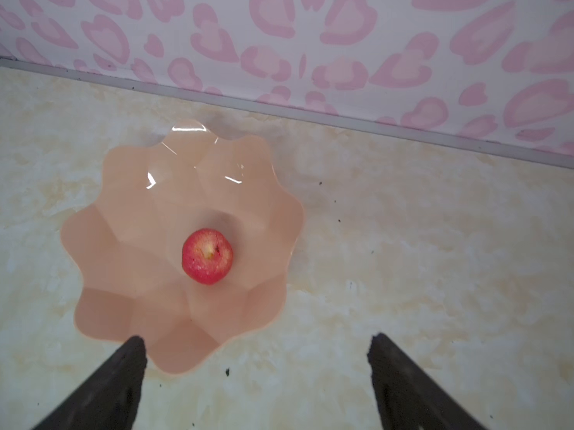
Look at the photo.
- Claim one: the peach-pink fruit bowl at column 196, row 182 is bigger than the apple at column 207, row 247. Claim two: the apple at column 207, row 247 is bigger than the peach-pink fruit bowl at column 196, row 182. Which claim is true, claim one or claim two?
- Claim one.
- Which would use up less space in a suitcase: the peach-pink fruit bowl at column 196, row 182 or the apple at column 207, row 247?
- The apple.
- In a per-half count of items, which half's total, left or right, does the peach-pink fruit bowl at column 196, row 182 not add to?
- Right.
